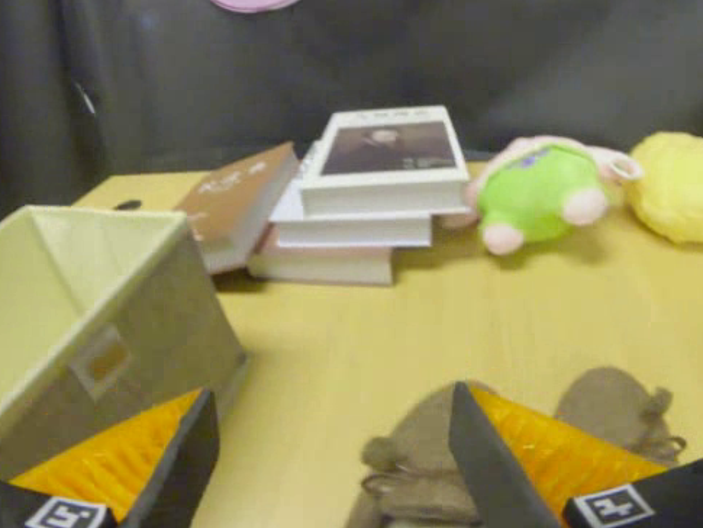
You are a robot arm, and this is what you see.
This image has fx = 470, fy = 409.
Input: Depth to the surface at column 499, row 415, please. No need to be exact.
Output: 5 inches
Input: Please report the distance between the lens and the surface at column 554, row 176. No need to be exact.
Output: 17 inches
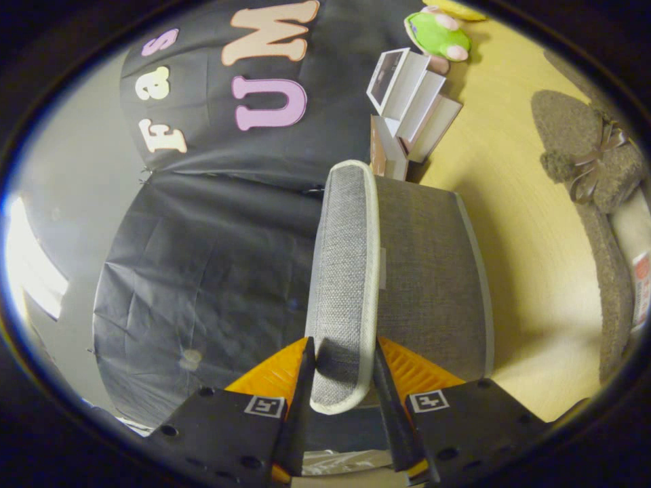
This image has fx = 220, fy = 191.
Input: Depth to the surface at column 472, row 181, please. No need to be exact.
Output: 9 inches
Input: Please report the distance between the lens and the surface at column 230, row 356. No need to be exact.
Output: 27 inches
